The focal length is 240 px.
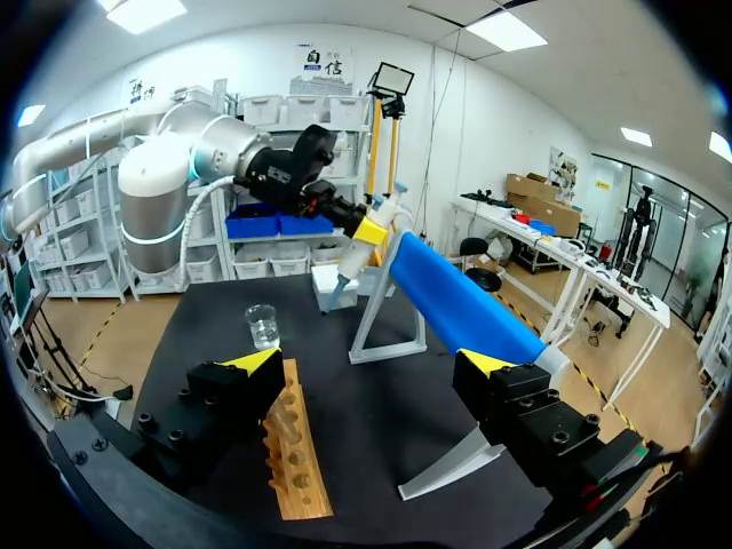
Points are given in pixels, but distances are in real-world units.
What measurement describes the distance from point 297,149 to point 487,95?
10.623ft

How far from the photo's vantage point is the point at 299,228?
1737 mm

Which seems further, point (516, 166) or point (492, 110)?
point (516, 166)

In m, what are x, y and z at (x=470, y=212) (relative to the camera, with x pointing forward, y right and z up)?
(2.166, 0.969, 0.532)

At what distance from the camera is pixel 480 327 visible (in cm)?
19.3

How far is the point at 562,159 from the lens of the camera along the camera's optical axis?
292.1cm

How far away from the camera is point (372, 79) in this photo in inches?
50.73

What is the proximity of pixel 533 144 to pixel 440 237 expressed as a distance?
2188mm

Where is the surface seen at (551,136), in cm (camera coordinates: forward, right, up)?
(272.6, 301.4, 216.8)

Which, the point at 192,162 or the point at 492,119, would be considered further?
the point at 492,119

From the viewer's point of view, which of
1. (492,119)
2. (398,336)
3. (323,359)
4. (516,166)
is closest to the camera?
(323,359)

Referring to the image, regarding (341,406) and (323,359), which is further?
(323,359)

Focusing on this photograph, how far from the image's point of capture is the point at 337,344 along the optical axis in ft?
1.633

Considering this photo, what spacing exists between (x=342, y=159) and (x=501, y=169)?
2.320 metres

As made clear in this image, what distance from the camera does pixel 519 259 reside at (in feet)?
9.519

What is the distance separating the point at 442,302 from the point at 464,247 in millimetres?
1646

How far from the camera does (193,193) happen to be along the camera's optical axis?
1.419m

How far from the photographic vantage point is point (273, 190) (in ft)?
0.860

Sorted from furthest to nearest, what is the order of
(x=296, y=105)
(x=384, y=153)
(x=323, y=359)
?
(x=384, y=153) > (x=296, y=105) > (x=323, y=359)

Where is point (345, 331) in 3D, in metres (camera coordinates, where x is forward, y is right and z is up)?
(0.540, -0.057, -0.147)

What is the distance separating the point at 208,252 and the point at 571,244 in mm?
2941

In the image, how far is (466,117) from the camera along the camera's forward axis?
7.527 ft

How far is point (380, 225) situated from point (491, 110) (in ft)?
10.465
